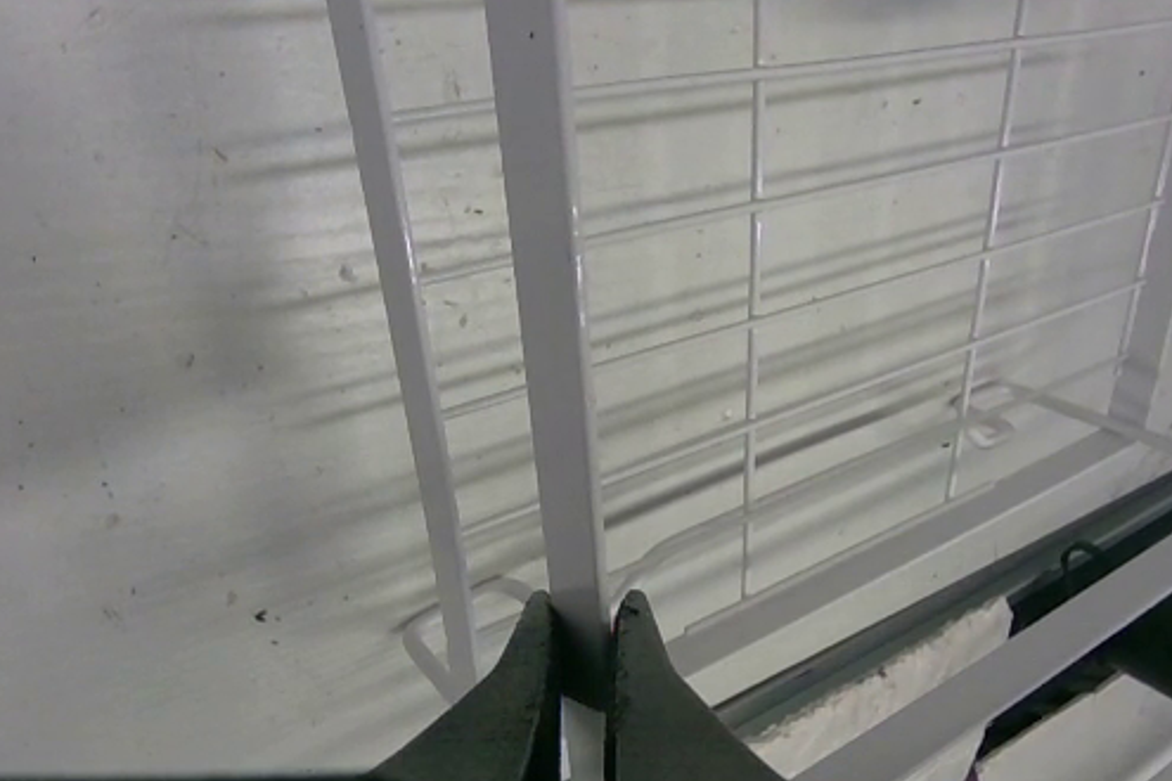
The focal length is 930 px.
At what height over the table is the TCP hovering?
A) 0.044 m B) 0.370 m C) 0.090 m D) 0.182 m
C)
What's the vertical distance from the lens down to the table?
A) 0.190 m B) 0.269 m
A)
